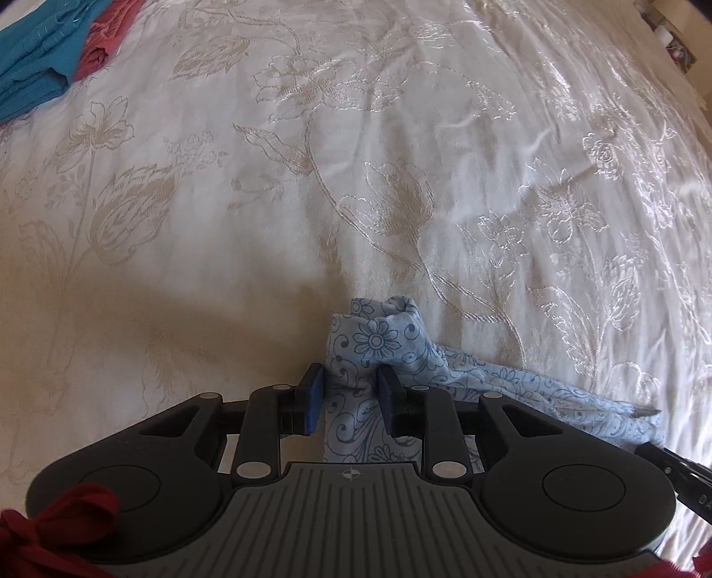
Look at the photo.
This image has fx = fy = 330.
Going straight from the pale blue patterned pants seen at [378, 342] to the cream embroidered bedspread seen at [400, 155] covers 4.3in.
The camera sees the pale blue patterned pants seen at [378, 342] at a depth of 5.4in.
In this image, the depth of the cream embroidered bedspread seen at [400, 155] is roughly 7.0in.
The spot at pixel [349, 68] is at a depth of 7.4in.
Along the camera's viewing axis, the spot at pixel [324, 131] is 6.8in out.
